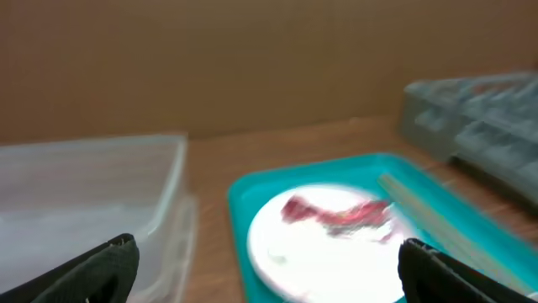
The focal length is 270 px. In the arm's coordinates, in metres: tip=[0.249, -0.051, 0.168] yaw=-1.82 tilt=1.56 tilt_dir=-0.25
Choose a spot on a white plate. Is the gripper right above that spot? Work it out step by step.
White plate: pixel (320, 268)
Going straight down, the gripper lands: below the image
Error right in the image ≈ 0.052 m
Error up in the image ≈ 0.132 m
Image right, in the arm's axes = (cos(yaw), sin(yaw)) = (cos(-1.82), sin(-1.82)) = (-0.247, -0.969)
Image up, in the arm's axes = (-sin(yaw), cos(yaw)) = (0.969, -0.247)
Move = error right × image right + error up × image up = 0.052 × (-0.247, -0.969) + 0.132 × (0.969, -0.247) = (0.115, -0.083) m
Goal = tip + move = (0.249, -0.051) + (0.115, -0.083) = (0.364, -0.134) m
Distance to move = √(0.115² + (-0.083)²) = 0.142 m
Lined up (within 0.02 m)? 0.142 ≥ 0.02, so no
